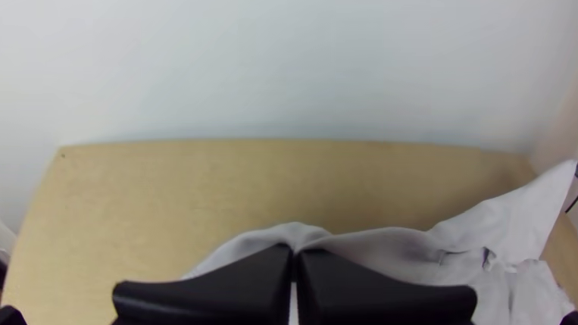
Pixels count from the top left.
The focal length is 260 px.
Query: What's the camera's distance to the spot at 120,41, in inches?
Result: About 10.9 in
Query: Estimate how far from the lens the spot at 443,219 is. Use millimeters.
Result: About 353 mm
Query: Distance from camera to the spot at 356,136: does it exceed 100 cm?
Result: No
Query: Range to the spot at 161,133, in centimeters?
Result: About 39.6 cm
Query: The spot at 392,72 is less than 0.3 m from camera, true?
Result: No
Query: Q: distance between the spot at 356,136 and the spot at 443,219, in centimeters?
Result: About 22.7 cm
